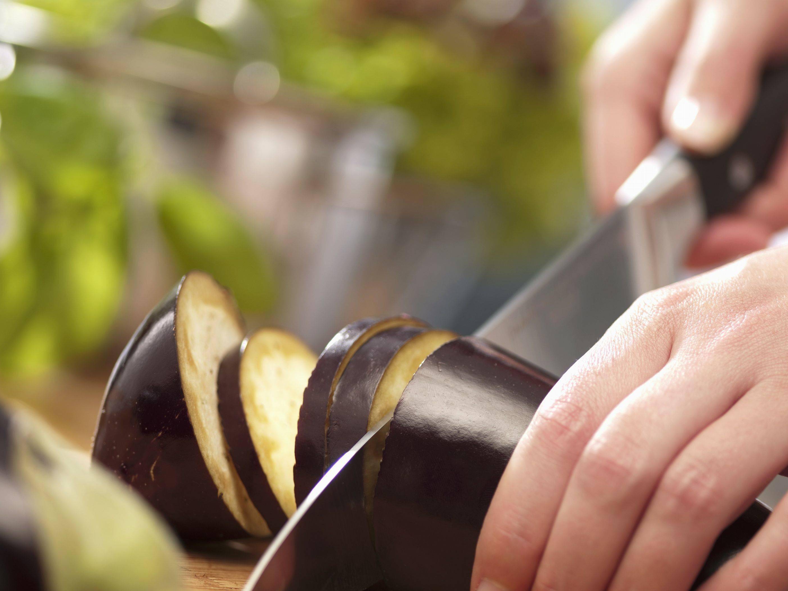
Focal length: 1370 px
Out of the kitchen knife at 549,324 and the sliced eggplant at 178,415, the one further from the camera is the kitchen knife.
